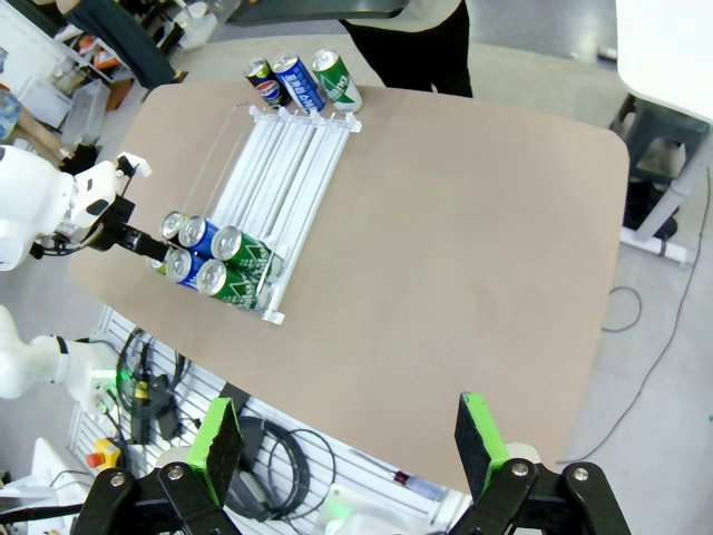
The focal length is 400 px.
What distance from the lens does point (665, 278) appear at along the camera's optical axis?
1.231m

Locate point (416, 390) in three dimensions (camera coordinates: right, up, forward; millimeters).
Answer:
(82, -159, 548)

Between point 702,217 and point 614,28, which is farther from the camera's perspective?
point 614,28

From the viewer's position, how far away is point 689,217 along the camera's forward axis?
1242 millimetres

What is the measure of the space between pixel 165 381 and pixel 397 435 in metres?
0.606

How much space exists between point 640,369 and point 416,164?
1.200 meters

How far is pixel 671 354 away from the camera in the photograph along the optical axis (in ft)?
3.800

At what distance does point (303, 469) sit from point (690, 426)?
1.392m

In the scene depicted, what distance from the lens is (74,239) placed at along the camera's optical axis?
1.548 ft

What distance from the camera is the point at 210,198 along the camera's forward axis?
77.1 cm

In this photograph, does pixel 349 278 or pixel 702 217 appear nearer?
pixel 349 278

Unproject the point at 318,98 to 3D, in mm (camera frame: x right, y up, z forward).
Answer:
(-74, 335, 712)

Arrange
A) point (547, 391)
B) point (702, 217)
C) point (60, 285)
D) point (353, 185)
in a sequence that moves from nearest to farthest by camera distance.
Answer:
point (547, 391), point (353, 185), point (702, 217), point (60, 285)

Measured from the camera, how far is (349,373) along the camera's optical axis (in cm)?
58.6

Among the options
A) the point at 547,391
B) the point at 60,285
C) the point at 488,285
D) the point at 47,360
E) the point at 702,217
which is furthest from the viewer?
the point at 60,285

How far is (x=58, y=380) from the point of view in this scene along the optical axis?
757 mm

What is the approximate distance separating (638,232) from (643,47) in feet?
2.816

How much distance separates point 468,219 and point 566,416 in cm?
31.8

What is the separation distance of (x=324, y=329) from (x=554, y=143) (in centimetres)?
47.0

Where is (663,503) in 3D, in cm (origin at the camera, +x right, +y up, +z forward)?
(113.3, -83.9, 101.2)

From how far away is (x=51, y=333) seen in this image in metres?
2.275

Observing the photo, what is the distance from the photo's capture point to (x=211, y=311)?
69.8cm

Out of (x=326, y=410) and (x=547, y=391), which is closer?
(x=547, y=391)
